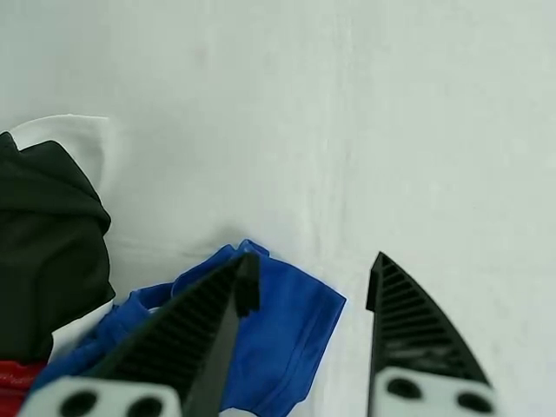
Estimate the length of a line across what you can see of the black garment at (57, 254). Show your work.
Actual span ≈ 11.8 cm
Edge pixels: (57, 143), (57, 327)
Apparent span = 327 - 143 = 184 px
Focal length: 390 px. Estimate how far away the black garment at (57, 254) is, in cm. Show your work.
Depth = focal length · actual span / apparent span = 390 · 11.8 / 184 = 25.0 cm
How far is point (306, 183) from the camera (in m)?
0.285
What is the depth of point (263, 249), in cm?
28.1
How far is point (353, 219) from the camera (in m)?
0.279
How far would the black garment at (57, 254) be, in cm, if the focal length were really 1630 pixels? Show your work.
Depth = focal length · actual span / apparent span = 1630 · 11.8 / 184 = 104.5 cm
